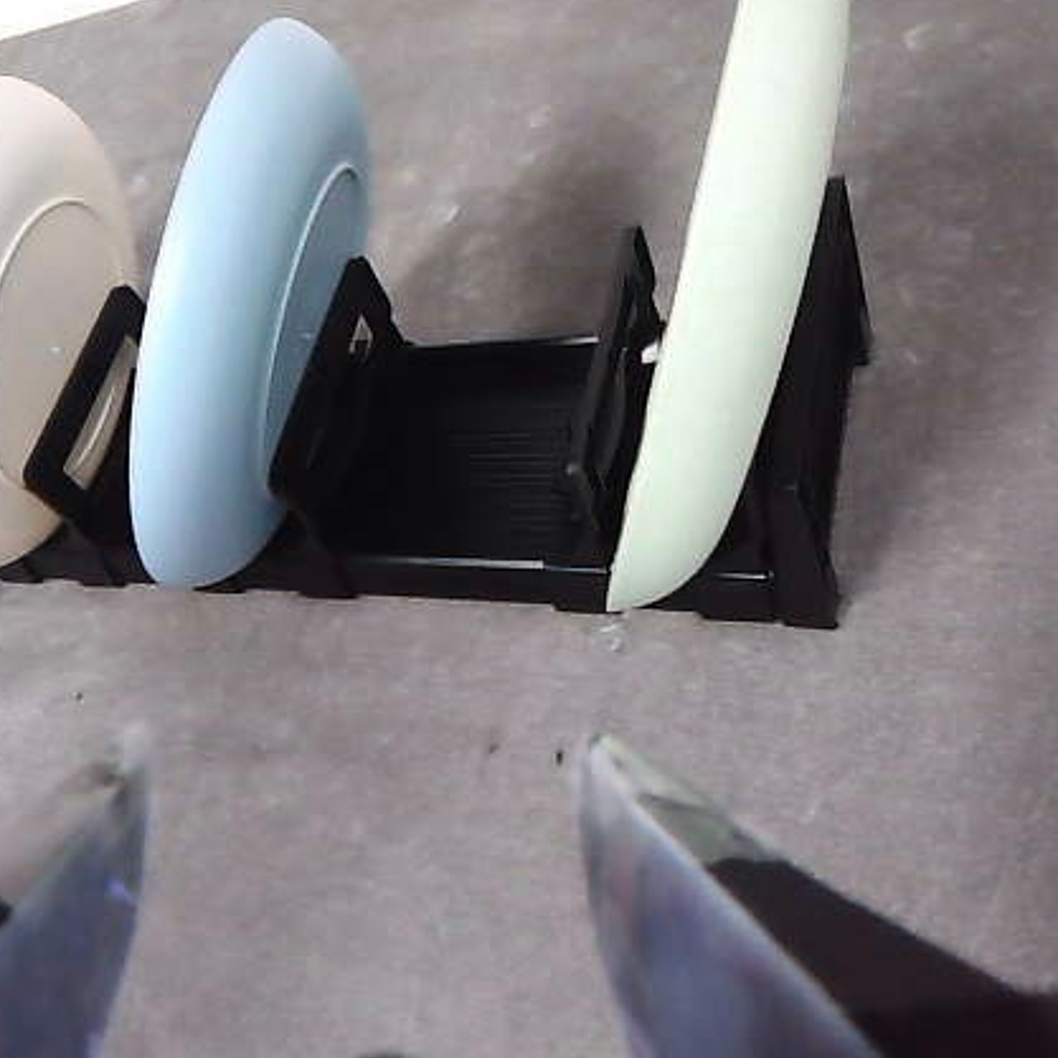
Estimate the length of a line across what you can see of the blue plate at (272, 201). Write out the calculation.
Actual span ≈ 18.0 cm
Edges: (161, 582), (322, 40)
Apparent span = √((322 - 161)² + (582 - 40)²) = 565 px
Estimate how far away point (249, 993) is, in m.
0.381
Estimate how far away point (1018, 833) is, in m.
0.310
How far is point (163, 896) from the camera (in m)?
0.416
